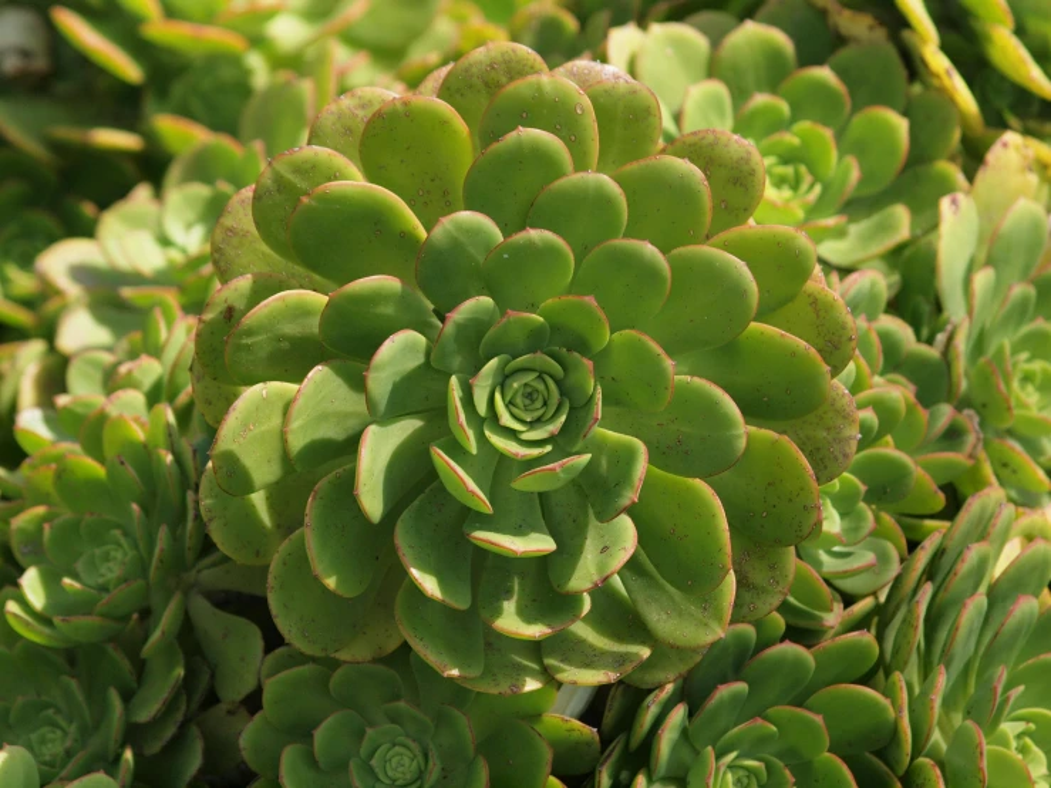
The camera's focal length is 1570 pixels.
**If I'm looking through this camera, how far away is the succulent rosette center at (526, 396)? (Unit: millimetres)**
It's about 480 millimetres away.

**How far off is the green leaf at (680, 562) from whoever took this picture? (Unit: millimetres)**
Roughly 474 millimetres.

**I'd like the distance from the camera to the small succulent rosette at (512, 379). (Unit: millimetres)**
It's about 479 millimetres away.

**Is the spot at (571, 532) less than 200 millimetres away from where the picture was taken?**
no

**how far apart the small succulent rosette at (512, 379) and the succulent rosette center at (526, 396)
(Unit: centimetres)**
About 0.7 centimetres apart.

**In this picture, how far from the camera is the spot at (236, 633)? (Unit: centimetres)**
52.1 centimetres or so.

